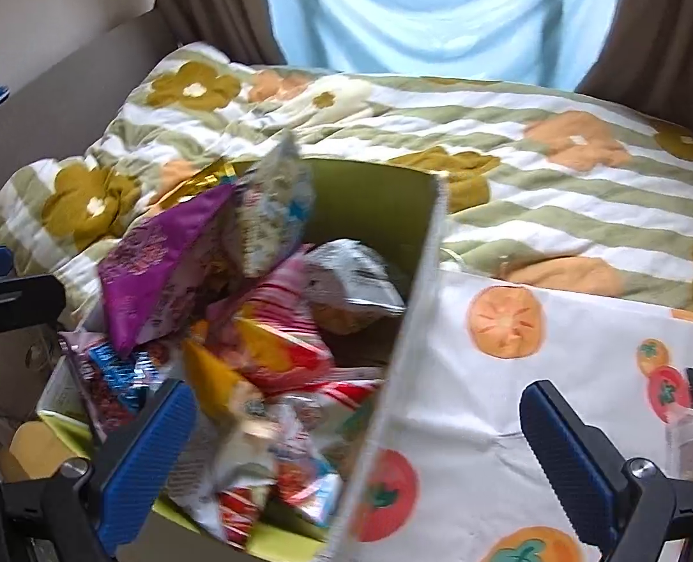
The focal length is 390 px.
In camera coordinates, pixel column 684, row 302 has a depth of 50.3 centimetres.
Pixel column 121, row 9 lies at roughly 104.2 centimetres from the camera.
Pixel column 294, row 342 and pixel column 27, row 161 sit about 114.3 centimetres from each other.
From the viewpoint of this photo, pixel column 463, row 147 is 84.6 centimetres away.
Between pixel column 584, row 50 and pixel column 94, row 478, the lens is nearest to pixel column 94, row 478.
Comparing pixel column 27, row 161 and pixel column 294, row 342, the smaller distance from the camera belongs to pixel column 294, row 342.
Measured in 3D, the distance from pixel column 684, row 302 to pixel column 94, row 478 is 78.8 centimetres.
